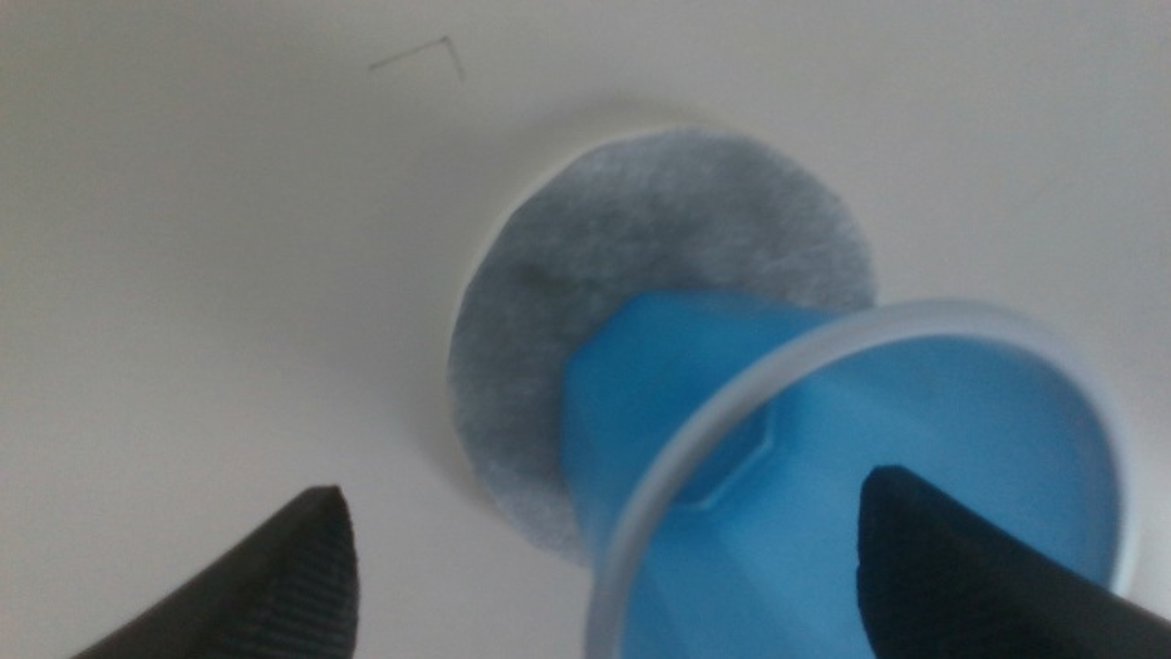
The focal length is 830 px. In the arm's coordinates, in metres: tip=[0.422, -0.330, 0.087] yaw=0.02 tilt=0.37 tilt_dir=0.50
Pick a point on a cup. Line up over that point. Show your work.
Cup: at (860, 440)
Going straight down, the gripper lands at: (514, 430)
Error right in the image ≈ 0.081 m
Error up in the image ≈ -0.011 m
Image right, in the arm's axes = (cos(yaw), sin(yaw)) = (cos(0.02), sin(0.02)) = (1.000, 0.020)
Image up, in the arm's axes = (-sin(yaw), cos(yaw)) = (-0.020, 1.000)
Move = error right × image right + error up × image up = 0.081 × (1.000, 0.020) + (-0.011) × (-0.020, 1.000) = (0.081, -0.009) m
Target = tip + move = (0.422, -0.330) + (0.081, -0.009) = (0.503, -0.339) m
Distance to move = √(0.081² + (-0.009)²) = 0.081 m
Lined up to begin with (within 0.02 m)? 0.081 ≥ 0.02, so no
